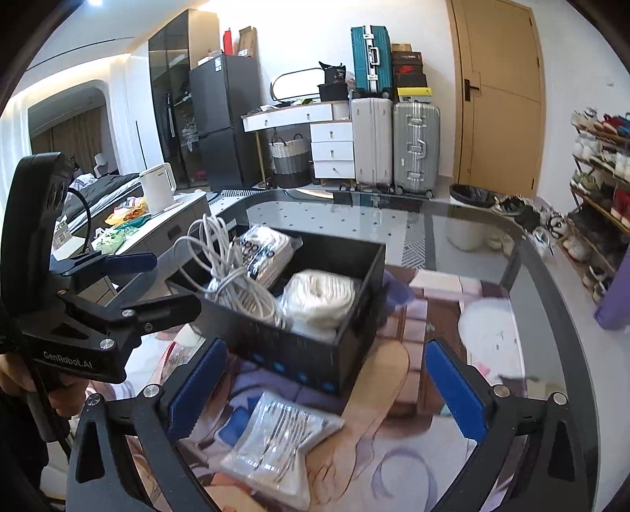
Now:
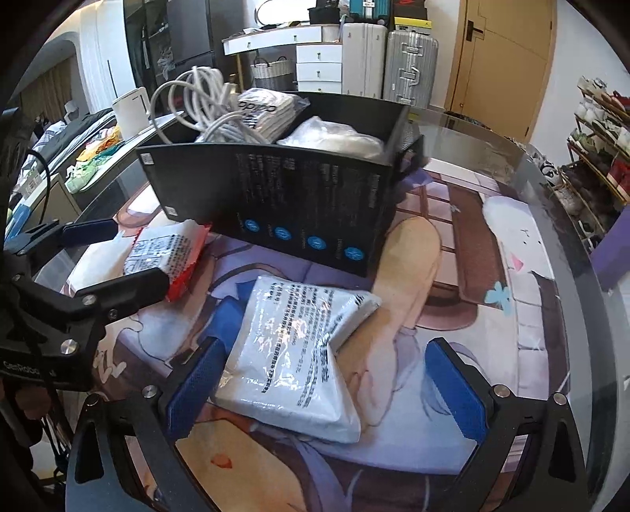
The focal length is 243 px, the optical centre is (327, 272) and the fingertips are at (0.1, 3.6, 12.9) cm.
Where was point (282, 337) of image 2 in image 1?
[272, 439]
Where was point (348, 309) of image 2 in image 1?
[316, 429]
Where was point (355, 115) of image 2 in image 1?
[338, 255]
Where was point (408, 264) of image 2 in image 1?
[376, 386]
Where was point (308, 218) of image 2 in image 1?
[294, 361]
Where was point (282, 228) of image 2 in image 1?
[278, 363]
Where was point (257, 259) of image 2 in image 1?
[263, 380]
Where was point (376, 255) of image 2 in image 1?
[349, 382]
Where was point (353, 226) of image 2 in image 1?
[324, 372]
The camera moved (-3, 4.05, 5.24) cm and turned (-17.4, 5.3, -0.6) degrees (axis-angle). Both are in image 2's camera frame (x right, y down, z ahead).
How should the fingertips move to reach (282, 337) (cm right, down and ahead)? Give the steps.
Same point in image 1: (272, 439)
Lens distortion: too large to triangulate
Depth by eye: about 11.1 cm
Right of the camera = (x - centre x) * depth / focal length = (282 - 327) * 11.1 / 243 = -2.1 cm
Down from the camera = (y - centre y) * depth / focal length = (337 - 272) * 11.1 / 243 = 3.0 cm
From the fingertips = (right, down, depth) - fingertips = (-2.1, 3.0, 11.1) - (0.1, 3.6, 12.9) = (-2.2, -0.6, -1.8) cm
If I closed now, would that point be between the fingertips? maybe
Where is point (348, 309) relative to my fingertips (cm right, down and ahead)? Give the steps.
Same point in image 1: (316, 429)
Lens distortion: large, but it mostly cancels out here
Corrected for the turn = (316, 429) rotated by (17.4, -5.3, 0.6) degrees = (295, 340)
Disparity in x = 295 - 348 = -53 px
Pixels from centre = 295 - 327 = -32 px
Depth = (focal length * move right - pixels from centre * move ahead) / disparity = (243 * (-3) - (-32) * 5.24) / (-53) = (-729 - (-167.68)) / (-53) = -561.32 / (-53) = 10.6 cm
Right of the camera = (x - centre x) * depth / focal length = (348 - 327) * 10.6 / 243 = 0.9 cm
Down from the camera = (y - centre y) * depth / focal length = (309 - 272) * 10.6 / 243 = 1.6 cm
From the fingertips = (right, down, depth) - fingertips = (0.9, 1.6, 10.6) - (0.1, 3.6, 12.9) = (0.8, -2.0, -2.3) cm
If I closed now, would that point be between the fingertips? no
